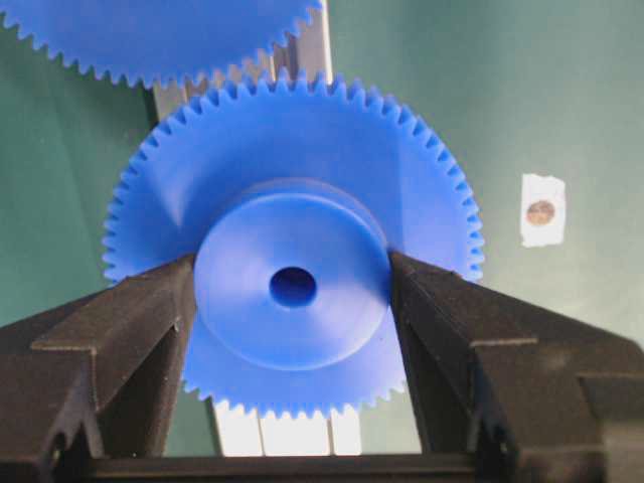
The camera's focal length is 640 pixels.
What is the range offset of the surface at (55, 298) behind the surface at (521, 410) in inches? 8.1 inches
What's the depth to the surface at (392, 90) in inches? 9.6 inches
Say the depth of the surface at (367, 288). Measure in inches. 6.0 inches
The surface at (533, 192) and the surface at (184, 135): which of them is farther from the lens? the surface at (533, 192)
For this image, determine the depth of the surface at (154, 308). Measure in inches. 4.8 inches
